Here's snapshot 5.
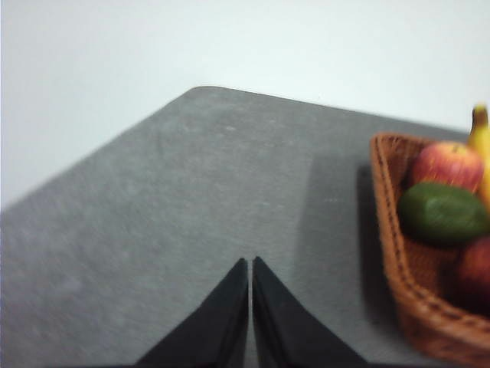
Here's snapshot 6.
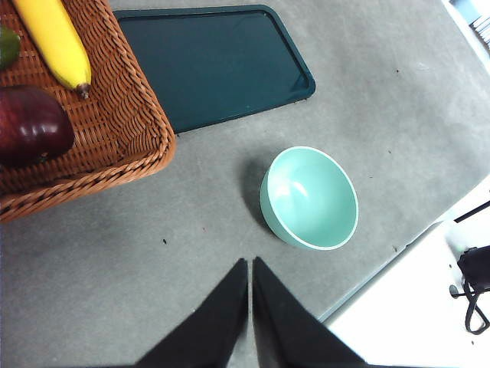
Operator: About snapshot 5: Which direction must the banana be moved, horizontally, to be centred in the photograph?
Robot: left
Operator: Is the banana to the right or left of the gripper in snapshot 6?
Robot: left
